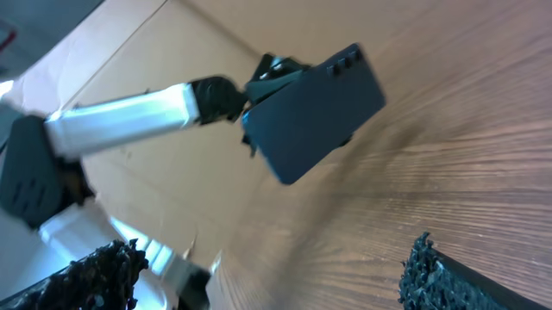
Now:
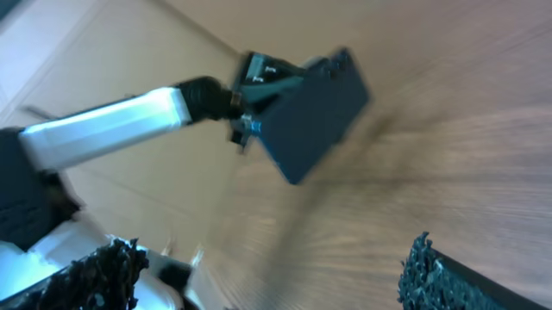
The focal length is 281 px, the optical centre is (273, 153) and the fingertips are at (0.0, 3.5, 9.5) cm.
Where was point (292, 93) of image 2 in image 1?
[288, 86]
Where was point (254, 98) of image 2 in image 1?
[258, 94]
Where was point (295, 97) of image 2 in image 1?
[290, 90]
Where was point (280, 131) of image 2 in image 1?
[271, 125]
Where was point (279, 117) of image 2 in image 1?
[270, 110]
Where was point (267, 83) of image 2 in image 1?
[271, 79]
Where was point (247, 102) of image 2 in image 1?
[252, 98]
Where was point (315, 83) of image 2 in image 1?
[315, 78]
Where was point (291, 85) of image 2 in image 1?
[290, 80]
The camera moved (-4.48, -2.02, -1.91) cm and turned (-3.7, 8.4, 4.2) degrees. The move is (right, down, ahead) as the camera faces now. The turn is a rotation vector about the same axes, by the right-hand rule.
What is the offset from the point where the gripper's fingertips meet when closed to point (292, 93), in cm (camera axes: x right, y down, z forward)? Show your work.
Match in image 1: (288, 86)
Lens distortion: small
Without the rotation = (288, 86) rotated by (3.7, -8.4, -4.2) degrees = (241, 67)
Disparity in x = 241 − 292 = -51 px
Pixels from centre = 241 − 273 = -32 px
Depth = (focal length × move right − pixels from centre × move ahead) ÷ disparity = (281 × (-4.48) − (-32) × (-1.91)) ÷ (-51) = (-1258.88 − 61.12) ÷ (-51) = -1320 ÷ (-51) = 25.9 cm
Right of the camera = (x − centre x) × depth ÷ focal length = (292 − 273) × 25.9 ÷ 281 = 1.8 cm
Down from the camera = (y − centre y) × depth ÷ focal length = (93 − 153) × 25.9 ÷ 281 = -5.5 cm
Offset = (right, down, depth) − fingertips = (1.8, -5.5, 25.9) − (0.0, 3.5, 9.5) = (1.8, -9.0, 16.4) cm
Would closing now pinch that exact spot? no
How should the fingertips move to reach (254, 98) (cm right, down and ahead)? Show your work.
Match in image 1: (258, 94)
Lens distortion: small
Without the rotation = (258, 94) rotated by (3.7, -8.4, -4.2) degrees = (210, 76)
Disparity in x = 210 − 254 = -44 px
Pixels from centre = 210 − 273 = -63 px
Depth = (focal length × move right − pixels from centre × move ahead) ÷ disparity = (281 × (-4.48) − (-63) × (-1.91)) ÷ (-44) = (-1258.88 − 120.33) ÷ (-44) = -1379.21 ÷ (-44) = 31.3 cm
Right of the camera = (x − centre x) × depth ÷ focal length = (254 − 273) × 31.3 ÷ 281 = -2.1 cm
Down from the camera = (y − centre y) × depth ÷ focal length = (98 − 153) × 31.3 ÷ 281 = -6.1 cm
Offset = (right, down, depth) − fingertips = (-2.1, -6.1, 31.3) − (0.0, 3.5, 9.5) = (-2.1, -9.6, 21.8) cm
Would closing now pinch that exact spot? no
